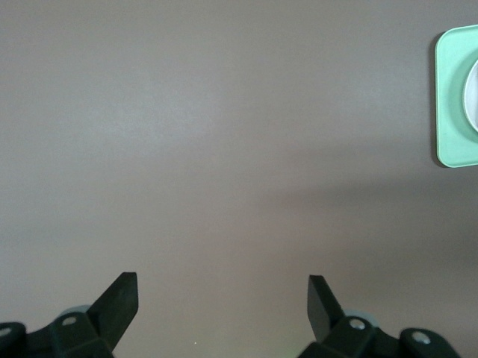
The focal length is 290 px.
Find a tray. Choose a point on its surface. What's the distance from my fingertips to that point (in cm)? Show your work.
Where the fingertips would meet: pixel (223, 291), depth ≈ 16.4 cm
Tray: pixel (452, 98), depth ≈ 56.1 cm
Forward = object depth - fingertip depth = 56.1 - 16.4 = 39.7 cm
Right of the fingertips ≈ 42.3 cm
Down from the fingertips ≈ -22.7 cm
Straight-line distance = sqrt(forward^2 + right^2 + down^2) = sqrt(39.7^2 + 42.3^2 + (-22.7)^2) = 62.3 cm
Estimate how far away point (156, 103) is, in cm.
56.8
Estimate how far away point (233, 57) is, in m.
0.553
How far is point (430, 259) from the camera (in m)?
0.616
